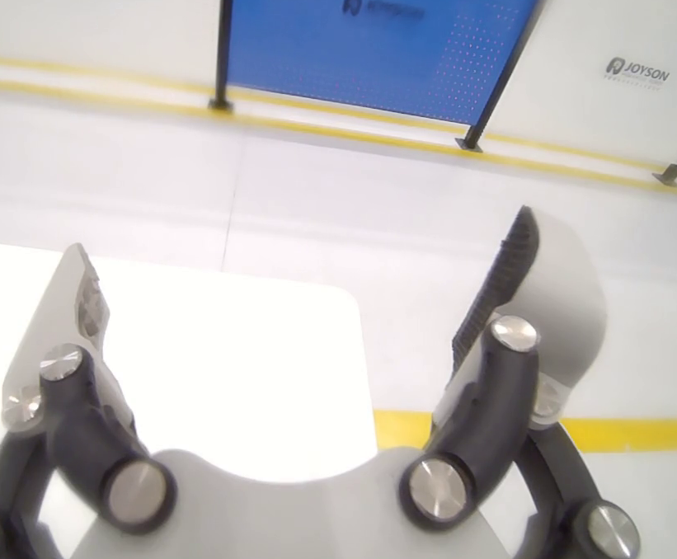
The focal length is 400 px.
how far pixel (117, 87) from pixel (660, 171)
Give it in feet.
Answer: Approx. 11.3 feet
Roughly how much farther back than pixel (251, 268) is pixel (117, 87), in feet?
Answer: Approx. 1.8 feet
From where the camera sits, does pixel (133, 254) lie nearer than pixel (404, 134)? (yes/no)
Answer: Yes
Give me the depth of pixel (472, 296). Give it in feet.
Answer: Approx. 4.9 feet
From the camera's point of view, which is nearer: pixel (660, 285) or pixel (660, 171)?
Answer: Pixel (660, 285)
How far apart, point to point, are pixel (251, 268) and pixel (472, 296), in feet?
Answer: Approx. 2.6 feet
